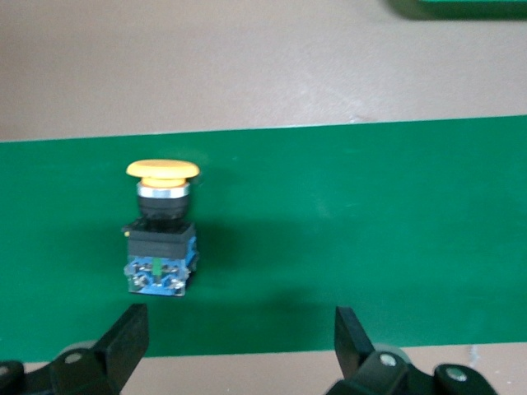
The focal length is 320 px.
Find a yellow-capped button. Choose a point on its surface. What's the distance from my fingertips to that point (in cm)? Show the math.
Where the fingertips would meet: pixel (244, 314), depth ≈ 16.4 cm
Yellow-capped button: pixel (158, 173), depth ≈ 17.9 cm
Forward = object depth − fingertip depth = 17.9 − 16.4 = 1.5 cm
Right of the fingertips ≈ -4.9 cm
Down from the fingertips ≈ -7.4 cm
Total distance = √(forward² + right² + down²) = √(1.5² + (-4.9)² + (-7.4)²) = 9.0 cm
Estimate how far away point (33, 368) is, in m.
0.274
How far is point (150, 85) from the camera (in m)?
0.268
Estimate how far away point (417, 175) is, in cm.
20.0
